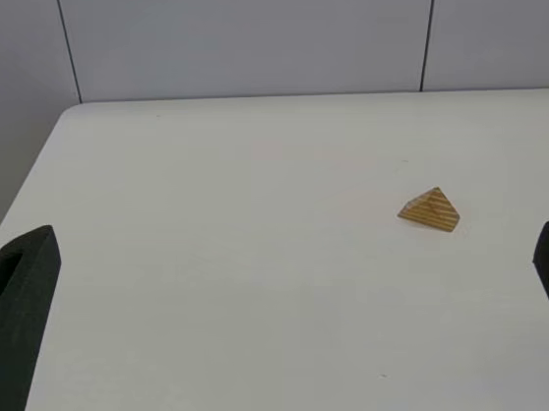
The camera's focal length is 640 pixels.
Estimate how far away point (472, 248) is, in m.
0.510
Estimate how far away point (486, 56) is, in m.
0.701
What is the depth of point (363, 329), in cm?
44.5
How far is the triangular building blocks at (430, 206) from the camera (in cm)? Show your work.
Real span ~ 4.4 cm
Opposite edges: (408, 200), (459, 214)
Span in the image = sqrt((459 - 408)**2 + (214 - 200)**2) = 53 px
Distance from the camera = focal length * real span / span in the image = 640 * 4.4 / 53 = 53.1 cm
